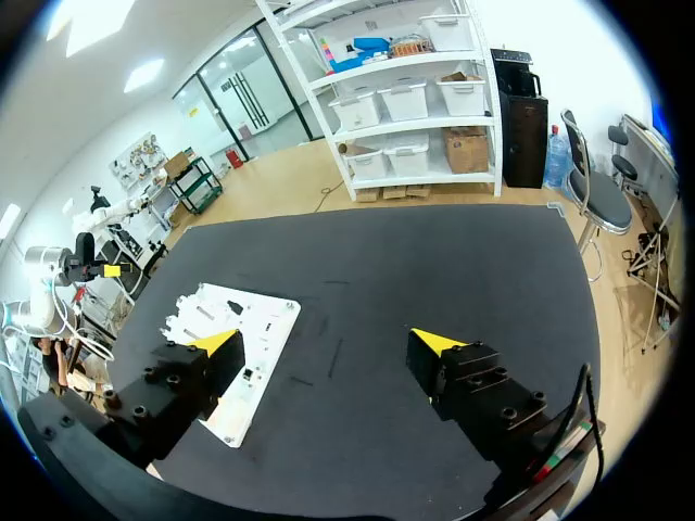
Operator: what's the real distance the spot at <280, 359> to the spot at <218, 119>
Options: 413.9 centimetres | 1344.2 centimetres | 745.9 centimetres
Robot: 413.9 centimetres
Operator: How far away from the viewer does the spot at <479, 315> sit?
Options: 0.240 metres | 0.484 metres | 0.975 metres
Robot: 0.240 metres
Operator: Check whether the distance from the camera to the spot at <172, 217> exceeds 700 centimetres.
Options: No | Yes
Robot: No
